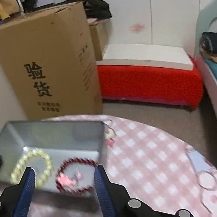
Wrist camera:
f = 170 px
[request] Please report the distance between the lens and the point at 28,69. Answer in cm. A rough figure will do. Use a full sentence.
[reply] From where the picture was taken, the point at 28,69 is about 82 centimetres away.
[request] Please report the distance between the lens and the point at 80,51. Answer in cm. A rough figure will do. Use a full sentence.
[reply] From where the picture was taken, the point at 80,51 is about 82 centimetres away.
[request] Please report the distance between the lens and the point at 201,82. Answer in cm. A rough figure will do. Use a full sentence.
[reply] From where the picture was taken, the point at 201,82 is about 111 centimetres away.
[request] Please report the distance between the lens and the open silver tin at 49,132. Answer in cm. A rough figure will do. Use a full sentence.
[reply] From where the picture was taken, the open silver tin at 49,132 is about 23 centimetres away.
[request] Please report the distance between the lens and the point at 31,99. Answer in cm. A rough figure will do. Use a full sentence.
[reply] From where the picture was taken, the point at 31,99 is about 98 centimetres away.
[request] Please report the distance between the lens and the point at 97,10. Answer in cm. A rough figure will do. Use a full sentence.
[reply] From where the picture was taken, the point at 97,10 is about 102 centimetres away.
